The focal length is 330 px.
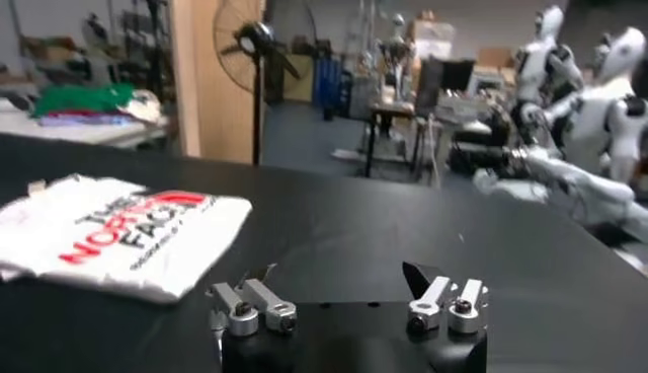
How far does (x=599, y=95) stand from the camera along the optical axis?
58.92 inches

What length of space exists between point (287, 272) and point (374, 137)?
6.991ft

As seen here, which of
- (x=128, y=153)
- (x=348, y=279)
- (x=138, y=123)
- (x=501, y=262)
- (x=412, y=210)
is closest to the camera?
(x=348, y=279)

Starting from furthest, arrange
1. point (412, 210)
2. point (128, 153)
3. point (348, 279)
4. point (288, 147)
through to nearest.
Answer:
1. point (288, 147)
2. point (128, 153)
3. point (412, 210)
4. point (348, 279)

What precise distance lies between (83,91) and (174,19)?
37.8 centimetres

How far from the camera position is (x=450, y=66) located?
369.3cm

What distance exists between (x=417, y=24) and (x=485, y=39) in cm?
135.4

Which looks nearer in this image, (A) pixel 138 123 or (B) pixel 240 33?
(A) pixel 138 123

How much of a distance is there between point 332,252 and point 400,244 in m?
0.107

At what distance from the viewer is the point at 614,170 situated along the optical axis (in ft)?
4.570

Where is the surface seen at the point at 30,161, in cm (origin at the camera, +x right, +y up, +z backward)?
(-60.0, 6.1, -67.1)

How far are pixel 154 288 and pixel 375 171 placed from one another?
3.135 m

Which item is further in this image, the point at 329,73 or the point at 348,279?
the point at 329,73

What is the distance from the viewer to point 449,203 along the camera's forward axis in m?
0.658

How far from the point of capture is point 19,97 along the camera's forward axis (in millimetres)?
1102

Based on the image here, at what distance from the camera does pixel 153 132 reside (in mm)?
1161

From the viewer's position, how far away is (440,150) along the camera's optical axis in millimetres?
1757

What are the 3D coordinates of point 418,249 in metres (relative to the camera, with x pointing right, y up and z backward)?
(0.135, -0.085, -0.485)

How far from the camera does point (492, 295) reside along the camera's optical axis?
0.402 m

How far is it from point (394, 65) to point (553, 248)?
3.910m

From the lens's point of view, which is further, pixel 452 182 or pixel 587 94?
pixel 452 182

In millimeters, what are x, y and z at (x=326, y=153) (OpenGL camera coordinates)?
(6, 443, -3903)

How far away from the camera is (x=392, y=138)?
12.798ft
